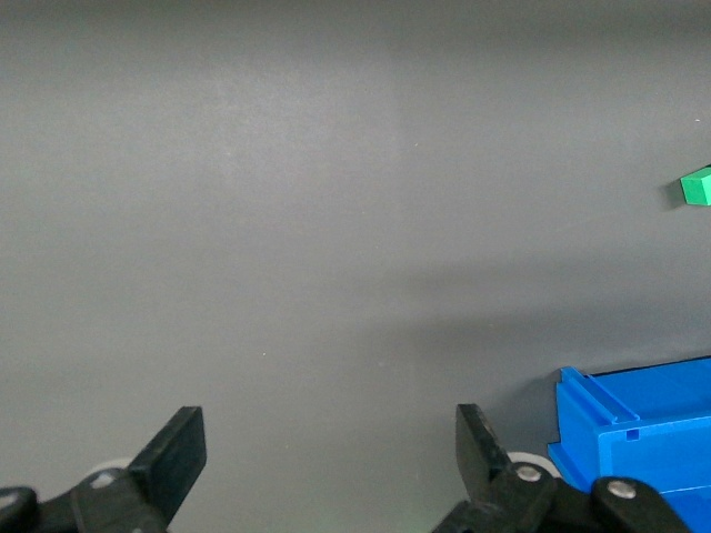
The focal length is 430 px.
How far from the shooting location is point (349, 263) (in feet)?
1.847

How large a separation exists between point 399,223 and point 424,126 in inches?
4.87

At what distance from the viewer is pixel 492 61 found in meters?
0.513

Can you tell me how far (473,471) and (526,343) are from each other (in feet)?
1.626

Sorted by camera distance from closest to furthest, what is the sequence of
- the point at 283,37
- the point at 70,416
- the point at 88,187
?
1. the point at 283,37
2. the point at 88,187
3. the point at 70,416

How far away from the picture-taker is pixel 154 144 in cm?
53.1

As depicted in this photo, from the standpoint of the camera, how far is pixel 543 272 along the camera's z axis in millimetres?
564

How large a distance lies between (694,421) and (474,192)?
343 mm

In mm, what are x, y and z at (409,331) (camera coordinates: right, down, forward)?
(68, 81, 579)

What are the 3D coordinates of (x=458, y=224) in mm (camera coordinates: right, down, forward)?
(127, -59, 552)

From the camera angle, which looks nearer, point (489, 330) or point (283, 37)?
point (283, 37)

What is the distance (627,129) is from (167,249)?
0.600 metres

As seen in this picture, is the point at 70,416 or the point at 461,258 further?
the point at 70,416

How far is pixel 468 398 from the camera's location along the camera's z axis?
597 millimetres

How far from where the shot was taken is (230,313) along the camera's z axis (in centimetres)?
57.7

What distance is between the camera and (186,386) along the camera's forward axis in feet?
1.953

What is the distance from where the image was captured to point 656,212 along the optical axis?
54.9 centimetres
